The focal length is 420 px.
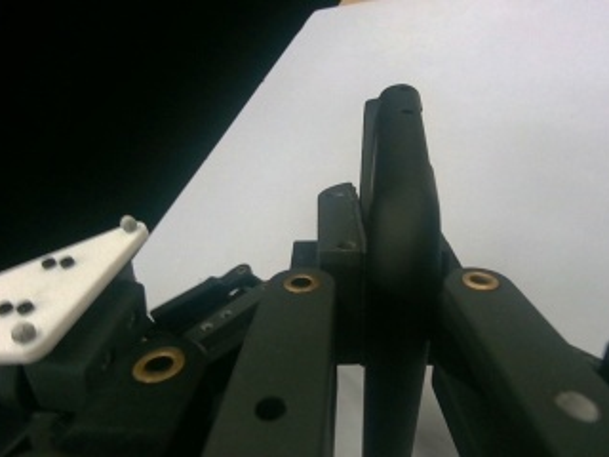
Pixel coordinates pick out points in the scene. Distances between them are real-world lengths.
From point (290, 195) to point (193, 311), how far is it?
0.669 ft

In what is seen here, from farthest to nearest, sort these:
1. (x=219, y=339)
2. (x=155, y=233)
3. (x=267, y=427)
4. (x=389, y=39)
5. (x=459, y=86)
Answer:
1. (x=155, y=233)
2. (x=389, y=39)
3. (x=459, y=86)
4. (x=219, y=339)
5. (x=267, y=427)

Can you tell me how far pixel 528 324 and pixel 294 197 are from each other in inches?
12.76

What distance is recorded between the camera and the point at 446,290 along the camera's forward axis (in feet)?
0.24

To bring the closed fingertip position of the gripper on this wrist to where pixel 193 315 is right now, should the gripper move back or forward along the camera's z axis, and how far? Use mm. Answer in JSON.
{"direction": "forward", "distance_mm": 84}

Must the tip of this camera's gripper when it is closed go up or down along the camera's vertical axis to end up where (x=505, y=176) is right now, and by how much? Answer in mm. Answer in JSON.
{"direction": "up", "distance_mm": 40}

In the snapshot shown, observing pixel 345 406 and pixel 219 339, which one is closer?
pixel 219 339

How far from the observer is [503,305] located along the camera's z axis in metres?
0.07

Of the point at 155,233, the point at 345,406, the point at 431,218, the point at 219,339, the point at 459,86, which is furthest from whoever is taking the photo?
the point at 155,233

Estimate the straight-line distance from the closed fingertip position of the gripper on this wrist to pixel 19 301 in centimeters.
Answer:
11.9

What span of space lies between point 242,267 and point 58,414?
10.1 centimetres

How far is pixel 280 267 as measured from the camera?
0.34 m

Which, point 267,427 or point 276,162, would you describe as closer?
point 267,427

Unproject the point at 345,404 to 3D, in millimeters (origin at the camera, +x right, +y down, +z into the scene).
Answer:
(24, 104, 242)

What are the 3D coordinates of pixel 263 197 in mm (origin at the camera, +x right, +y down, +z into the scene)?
(-39, -31, 411)

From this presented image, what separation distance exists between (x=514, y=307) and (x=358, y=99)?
353mm

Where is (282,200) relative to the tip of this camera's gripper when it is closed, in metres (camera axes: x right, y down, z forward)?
(-0.037, -0.032, 0.276)

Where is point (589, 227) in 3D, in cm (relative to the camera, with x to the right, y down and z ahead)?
(14.9, -0.1, 20.5)

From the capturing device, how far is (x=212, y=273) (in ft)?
1.31

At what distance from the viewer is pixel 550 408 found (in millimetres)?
47

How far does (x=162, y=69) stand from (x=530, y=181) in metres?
0.61

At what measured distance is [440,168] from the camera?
0.29 meters

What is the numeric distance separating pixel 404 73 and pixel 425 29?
5.5 centimetres

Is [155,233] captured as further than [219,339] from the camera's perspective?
Yes

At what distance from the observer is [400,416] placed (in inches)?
3.53

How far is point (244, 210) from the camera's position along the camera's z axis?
0.42 meters

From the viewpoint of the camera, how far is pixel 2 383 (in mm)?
128
